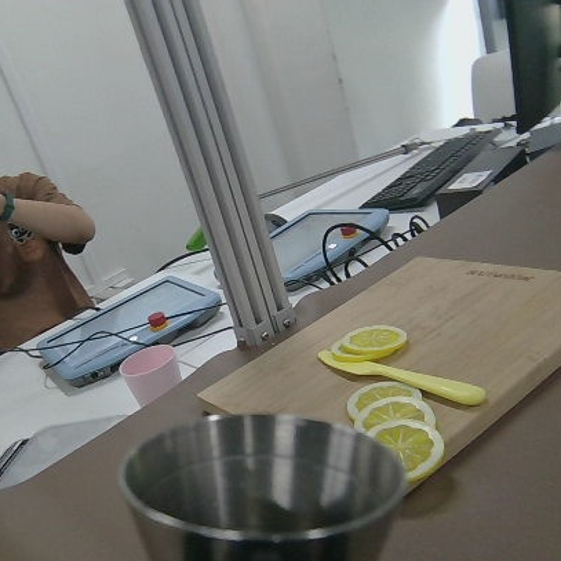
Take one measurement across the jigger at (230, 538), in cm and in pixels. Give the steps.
Physical span ≈ 3.9 cm
Endpoints: (141, 538), (385, 538)
Apparent span = 385 - 141 = 244 px
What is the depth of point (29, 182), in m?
1.627
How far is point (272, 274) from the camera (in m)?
0.683
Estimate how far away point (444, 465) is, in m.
0.447
